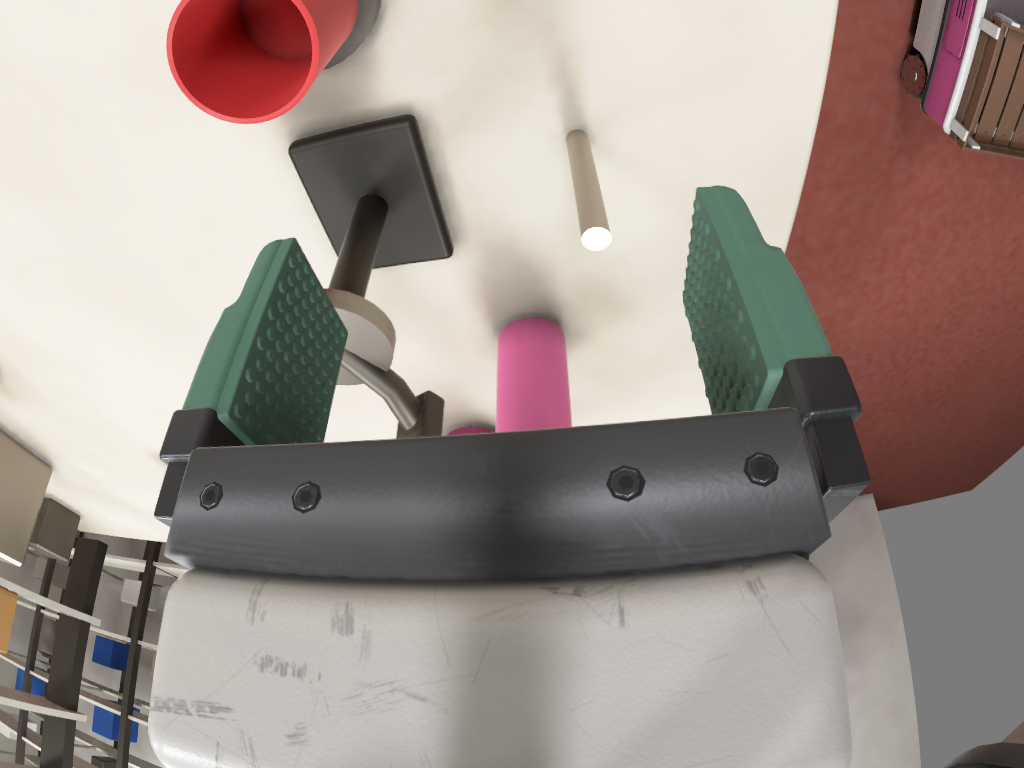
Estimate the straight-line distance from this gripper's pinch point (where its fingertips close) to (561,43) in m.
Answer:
0.320

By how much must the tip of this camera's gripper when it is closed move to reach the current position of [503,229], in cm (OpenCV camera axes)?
(-0.5, -12.2, 37.4)

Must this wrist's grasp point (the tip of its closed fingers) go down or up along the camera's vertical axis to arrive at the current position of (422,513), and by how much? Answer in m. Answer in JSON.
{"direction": "down", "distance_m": 0.046}

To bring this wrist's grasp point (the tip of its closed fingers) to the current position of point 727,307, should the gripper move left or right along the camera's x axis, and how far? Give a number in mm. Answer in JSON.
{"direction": "right", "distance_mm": 45}

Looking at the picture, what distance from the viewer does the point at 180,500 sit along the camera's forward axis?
71 millimetres

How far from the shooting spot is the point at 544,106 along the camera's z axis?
392 millimetres

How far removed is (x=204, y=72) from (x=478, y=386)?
533mm

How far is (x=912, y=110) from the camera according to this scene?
1.007 meters

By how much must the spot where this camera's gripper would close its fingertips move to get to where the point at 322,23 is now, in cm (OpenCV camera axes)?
(-10.3, -17.3, 10.6)

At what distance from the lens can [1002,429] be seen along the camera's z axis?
2541mm

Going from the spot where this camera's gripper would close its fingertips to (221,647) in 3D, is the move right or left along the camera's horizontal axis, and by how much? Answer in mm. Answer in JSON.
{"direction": "left", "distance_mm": 35}

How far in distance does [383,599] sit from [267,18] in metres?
0.408

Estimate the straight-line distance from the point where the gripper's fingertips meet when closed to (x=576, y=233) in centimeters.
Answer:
40.2

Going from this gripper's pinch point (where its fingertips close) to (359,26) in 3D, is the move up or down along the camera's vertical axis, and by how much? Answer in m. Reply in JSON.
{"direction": "up", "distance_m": 0.231}

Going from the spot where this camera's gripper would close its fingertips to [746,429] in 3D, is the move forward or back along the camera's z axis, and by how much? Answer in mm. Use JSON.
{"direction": "back", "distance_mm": 63}

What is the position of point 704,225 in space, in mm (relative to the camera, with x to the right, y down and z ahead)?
(41, -34, 103)

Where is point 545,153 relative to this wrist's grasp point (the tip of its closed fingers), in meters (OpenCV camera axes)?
(0.033, -0.172, 0.302)

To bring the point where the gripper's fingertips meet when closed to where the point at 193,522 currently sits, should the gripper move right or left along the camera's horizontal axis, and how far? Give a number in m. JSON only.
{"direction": "left", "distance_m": 0.045}

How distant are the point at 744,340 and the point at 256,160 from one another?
0.480 m

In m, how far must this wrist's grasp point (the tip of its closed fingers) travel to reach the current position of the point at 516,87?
0.326
